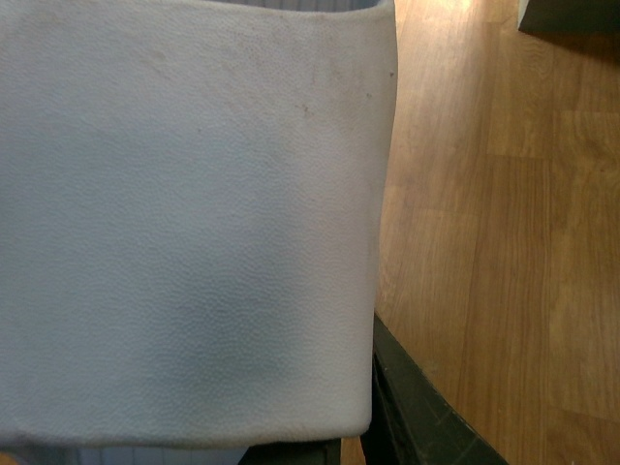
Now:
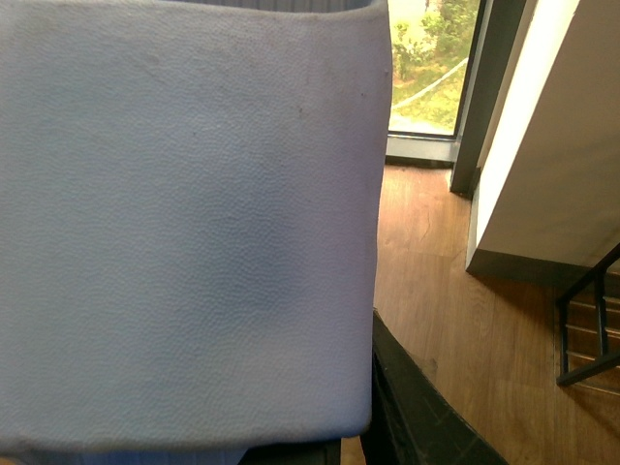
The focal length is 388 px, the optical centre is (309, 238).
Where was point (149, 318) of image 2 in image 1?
moved
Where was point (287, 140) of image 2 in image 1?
moved
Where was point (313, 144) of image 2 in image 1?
moved
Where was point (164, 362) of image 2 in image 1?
moved
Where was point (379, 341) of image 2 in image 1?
on the gripper
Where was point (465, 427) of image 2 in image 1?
on the gripper
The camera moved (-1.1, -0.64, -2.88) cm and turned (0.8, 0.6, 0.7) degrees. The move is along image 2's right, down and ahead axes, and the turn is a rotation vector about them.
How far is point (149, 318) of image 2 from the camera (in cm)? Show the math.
Same point in image 1: it moved, so can't triangulate
Depth: about 5.9 cm
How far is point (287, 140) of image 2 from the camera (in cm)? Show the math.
Same point in image 1: it moved, so can't triangulate
Depth: about 6.2 cm
